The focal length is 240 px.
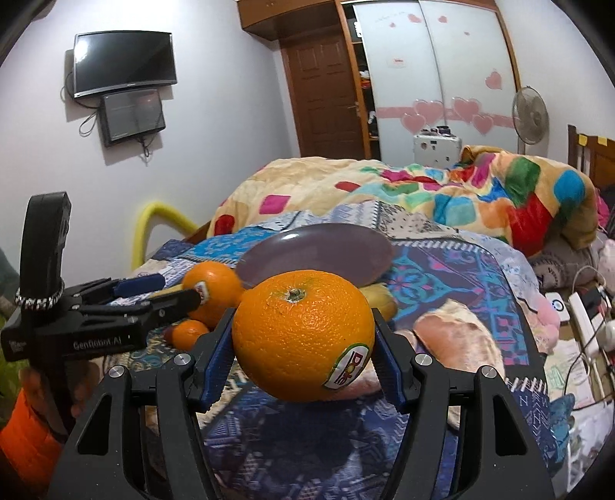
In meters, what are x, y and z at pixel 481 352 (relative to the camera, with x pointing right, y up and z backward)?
(0.126, -0.068, -0.120)

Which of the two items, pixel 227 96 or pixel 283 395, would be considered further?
pixel 227 96

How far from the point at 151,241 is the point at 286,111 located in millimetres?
2246

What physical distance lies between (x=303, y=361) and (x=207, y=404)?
35 millimetres

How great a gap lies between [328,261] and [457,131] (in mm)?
2013

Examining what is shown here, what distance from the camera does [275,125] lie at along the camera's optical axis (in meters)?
2.357

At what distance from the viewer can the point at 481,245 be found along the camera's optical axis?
15.89 inches

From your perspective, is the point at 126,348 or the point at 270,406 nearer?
the point at 126,348

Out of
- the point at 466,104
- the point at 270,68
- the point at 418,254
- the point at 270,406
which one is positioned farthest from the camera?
the point at 270,68

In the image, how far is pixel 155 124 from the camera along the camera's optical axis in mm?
1016

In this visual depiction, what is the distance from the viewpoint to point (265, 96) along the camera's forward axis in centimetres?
212.8

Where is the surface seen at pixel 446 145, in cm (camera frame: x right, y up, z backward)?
(101.5, 76.5, -130.4)

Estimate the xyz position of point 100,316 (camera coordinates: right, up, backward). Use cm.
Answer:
(-11.9, -3.7, -10.0)

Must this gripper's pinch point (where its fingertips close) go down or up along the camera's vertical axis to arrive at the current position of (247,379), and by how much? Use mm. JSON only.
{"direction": "down", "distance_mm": 59}

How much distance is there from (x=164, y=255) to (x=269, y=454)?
0.680 meters

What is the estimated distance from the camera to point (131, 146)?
973mm

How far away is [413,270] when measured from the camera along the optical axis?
0.830ft

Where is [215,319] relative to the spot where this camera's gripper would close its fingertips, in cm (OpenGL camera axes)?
(-7.8, -2.1, -7.1)

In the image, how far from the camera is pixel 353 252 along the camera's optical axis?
299 mm

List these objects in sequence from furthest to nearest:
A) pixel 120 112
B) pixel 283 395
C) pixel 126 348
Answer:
1. pixel 120 112
2. pixel 126 348
3. pixel 283 395

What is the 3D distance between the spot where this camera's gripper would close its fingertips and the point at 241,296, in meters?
0.103

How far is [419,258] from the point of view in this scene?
27.1cm

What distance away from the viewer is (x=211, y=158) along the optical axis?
62.26 inches

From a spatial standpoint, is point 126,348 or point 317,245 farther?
point 317,245

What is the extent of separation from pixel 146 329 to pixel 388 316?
0.176m

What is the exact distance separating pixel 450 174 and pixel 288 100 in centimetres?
232.7

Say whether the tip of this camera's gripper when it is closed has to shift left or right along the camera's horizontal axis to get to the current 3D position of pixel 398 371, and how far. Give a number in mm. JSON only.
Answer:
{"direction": "right", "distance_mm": 31}
